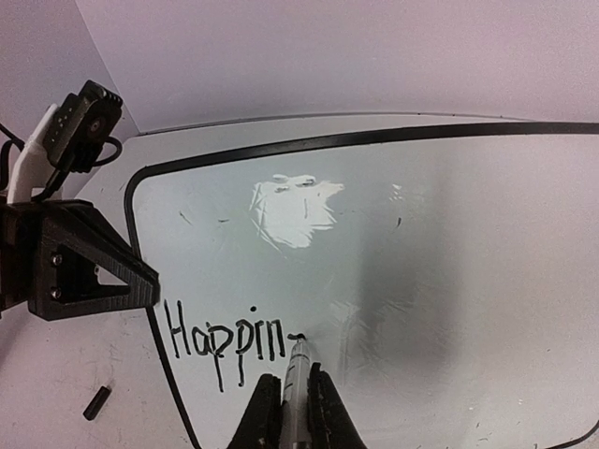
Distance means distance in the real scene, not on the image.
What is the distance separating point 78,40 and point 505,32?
0.86 m

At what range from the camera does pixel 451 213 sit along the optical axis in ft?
0.43

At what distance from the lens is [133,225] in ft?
0.53

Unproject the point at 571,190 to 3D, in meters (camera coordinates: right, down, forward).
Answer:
(0.135, -0.017, 0.115)

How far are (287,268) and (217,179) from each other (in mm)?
53

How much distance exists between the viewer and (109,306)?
0.526 feet

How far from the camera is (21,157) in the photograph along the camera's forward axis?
140mm

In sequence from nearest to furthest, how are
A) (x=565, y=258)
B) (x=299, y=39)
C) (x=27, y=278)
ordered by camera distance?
(x=565, y=258) < (x=27, y=278) < (x=299, y=39)

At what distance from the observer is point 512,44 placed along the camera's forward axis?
0.37 m

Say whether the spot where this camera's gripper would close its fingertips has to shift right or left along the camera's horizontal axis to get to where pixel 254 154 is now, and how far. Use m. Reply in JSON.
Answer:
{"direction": "left", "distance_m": 0.019}

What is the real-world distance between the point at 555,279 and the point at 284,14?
0.53 meters

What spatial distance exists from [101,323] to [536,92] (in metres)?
0.74

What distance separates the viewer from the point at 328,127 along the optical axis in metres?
0.52

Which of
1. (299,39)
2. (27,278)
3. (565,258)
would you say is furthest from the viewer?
(299,39)

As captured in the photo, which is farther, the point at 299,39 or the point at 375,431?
the point at 299,39

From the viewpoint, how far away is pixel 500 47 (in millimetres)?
381

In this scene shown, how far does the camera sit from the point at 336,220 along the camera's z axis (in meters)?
0.14

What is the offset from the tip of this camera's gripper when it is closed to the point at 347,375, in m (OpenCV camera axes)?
(0.027, 0.027, 0.061)

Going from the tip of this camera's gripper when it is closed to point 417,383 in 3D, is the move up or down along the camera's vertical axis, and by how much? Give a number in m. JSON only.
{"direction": "down", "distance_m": 0.033}

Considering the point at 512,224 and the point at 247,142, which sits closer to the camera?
the point at 512,224

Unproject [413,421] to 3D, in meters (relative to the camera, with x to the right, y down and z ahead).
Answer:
(0.069, 0.111, 0.152)

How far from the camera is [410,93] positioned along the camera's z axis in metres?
0.51

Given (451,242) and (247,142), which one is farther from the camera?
(247,142)

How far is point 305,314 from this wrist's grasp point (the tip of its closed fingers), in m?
0.06

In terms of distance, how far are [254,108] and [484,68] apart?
450 mm

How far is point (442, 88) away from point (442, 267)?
46.5 centimetres

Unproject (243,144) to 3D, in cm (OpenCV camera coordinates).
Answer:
(-8.6, -14.5, 55.8)
